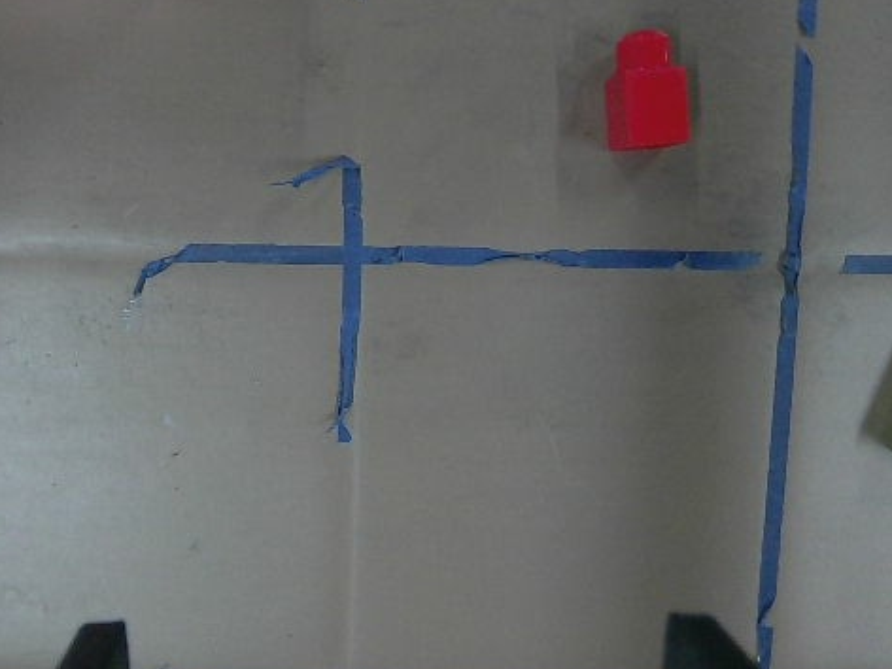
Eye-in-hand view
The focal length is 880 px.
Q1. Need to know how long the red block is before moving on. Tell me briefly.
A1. About 60 millimetres.

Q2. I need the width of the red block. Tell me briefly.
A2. 40 millimetres wide.

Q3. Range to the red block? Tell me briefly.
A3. Looks like 435 millimetres.

